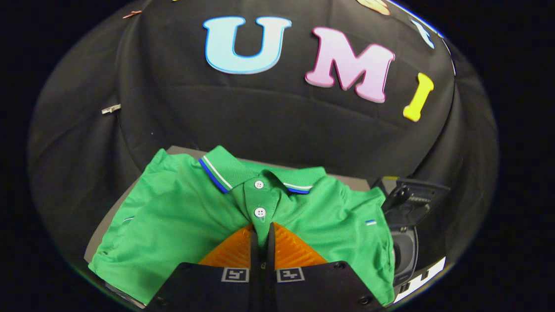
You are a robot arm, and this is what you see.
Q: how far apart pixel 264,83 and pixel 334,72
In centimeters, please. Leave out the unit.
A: 27.2
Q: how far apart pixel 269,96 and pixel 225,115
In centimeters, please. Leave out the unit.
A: 20.1
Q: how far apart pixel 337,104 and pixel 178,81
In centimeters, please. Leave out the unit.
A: 66.1
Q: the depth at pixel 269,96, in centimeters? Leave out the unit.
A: 57.9
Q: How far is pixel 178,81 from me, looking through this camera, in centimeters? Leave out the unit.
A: 51.7
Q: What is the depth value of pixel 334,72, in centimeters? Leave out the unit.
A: 51.4
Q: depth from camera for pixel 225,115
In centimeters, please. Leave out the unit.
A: 62.4
